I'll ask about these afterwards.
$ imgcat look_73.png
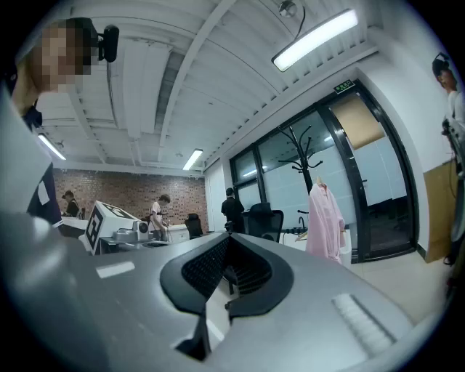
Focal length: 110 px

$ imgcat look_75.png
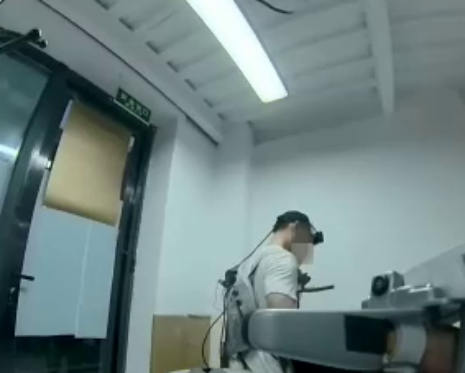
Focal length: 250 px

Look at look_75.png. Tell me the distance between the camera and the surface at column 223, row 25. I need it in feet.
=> 4.2
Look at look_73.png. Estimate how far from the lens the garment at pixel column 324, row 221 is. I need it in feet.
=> 1.6
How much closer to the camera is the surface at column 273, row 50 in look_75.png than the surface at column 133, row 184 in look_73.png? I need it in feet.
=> 2.5
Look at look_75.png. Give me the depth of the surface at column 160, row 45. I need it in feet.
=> 6.1
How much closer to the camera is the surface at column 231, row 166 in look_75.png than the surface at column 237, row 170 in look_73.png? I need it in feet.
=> 2.6
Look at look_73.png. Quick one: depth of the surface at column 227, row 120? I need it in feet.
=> 7.1
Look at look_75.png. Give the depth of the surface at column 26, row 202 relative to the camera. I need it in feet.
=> 3.9
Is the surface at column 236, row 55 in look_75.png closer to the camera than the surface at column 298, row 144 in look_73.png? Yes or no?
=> no
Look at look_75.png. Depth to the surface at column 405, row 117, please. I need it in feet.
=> 6.5
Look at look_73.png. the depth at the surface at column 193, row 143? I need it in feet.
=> 9.0
